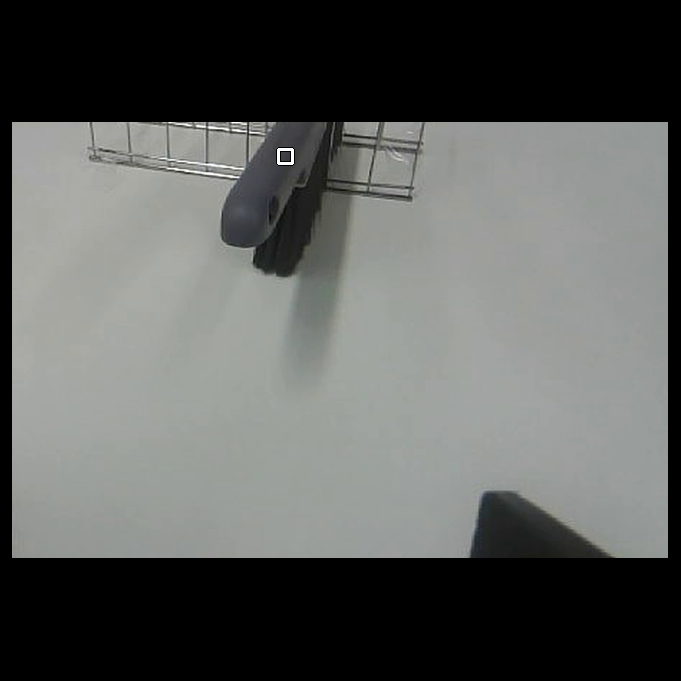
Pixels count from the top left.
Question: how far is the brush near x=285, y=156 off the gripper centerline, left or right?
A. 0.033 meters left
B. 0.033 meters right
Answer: B

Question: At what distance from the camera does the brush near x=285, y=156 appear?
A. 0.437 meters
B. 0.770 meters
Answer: A

